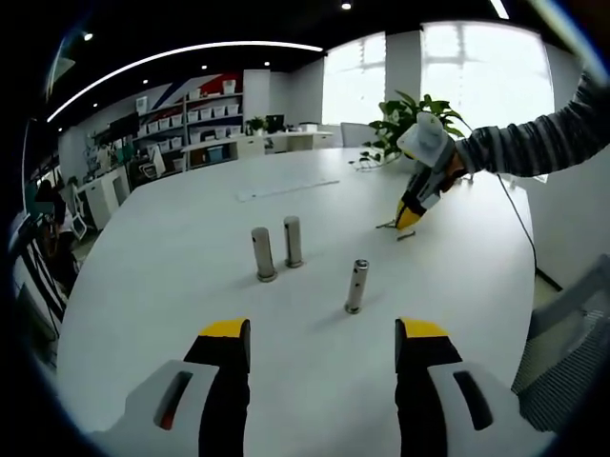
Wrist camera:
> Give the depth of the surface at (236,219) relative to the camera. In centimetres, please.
The surface at (236,219) sits about 37 centimetres away.
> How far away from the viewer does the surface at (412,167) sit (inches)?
Somewhere near 29 inches.
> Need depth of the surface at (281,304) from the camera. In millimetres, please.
207 millimetres or so.
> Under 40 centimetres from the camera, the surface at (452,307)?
Yes.
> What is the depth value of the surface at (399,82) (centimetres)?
Close to 211 centimetres.
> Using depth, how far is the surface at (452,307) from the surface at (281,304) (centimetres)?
Looks like 20 centimetres.
